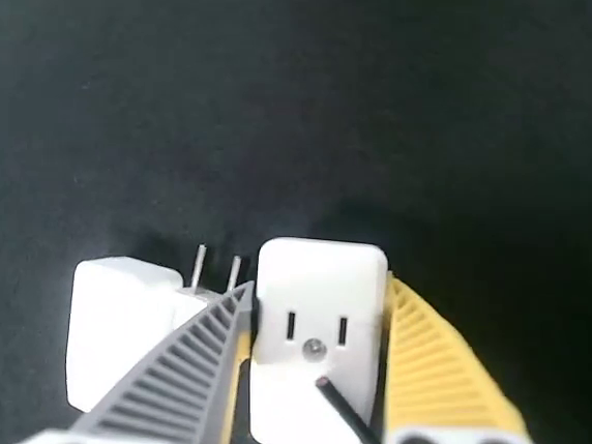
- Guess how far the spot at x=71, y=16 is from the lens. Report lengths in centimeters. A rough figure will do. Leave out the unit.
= 18
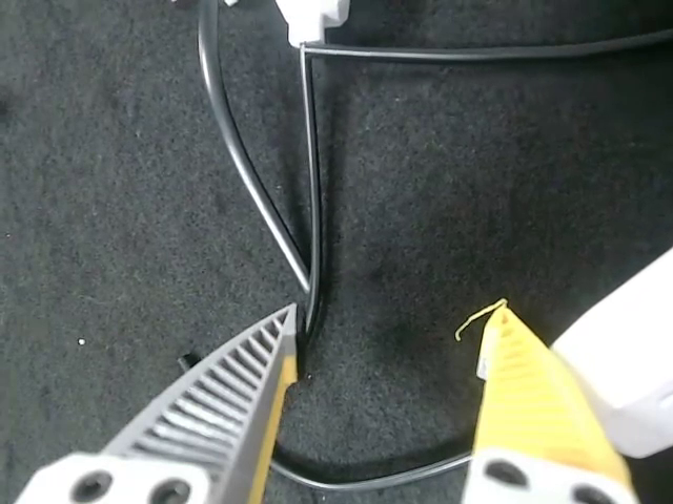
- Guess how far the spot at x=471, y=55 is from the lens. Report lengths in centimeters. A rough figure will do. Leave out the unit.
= 13
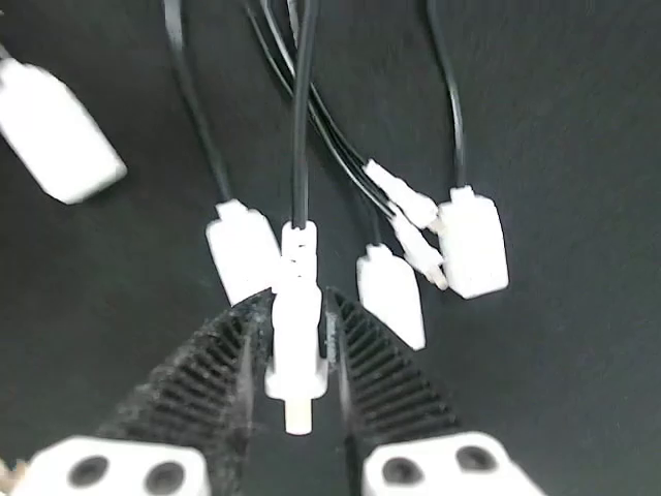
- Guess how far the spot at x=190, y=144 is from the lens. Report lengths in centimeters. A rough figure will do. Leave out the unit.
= 23
